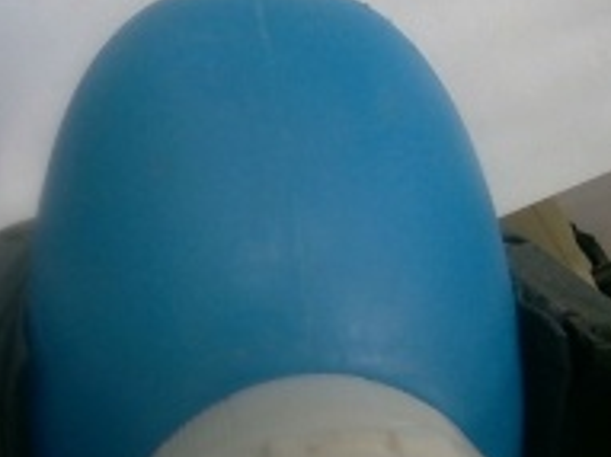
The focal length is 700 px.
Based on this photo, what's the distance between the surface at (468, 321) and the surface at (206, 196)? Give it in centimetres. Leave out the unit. 3.2
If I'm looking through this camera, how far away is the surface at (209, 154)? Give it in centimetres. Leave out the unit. 7.5
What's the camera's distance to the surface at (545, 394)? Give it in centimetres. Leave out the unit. 8.4
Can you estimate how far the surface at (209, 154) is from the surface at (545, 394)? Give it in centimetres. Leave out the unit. 4.6
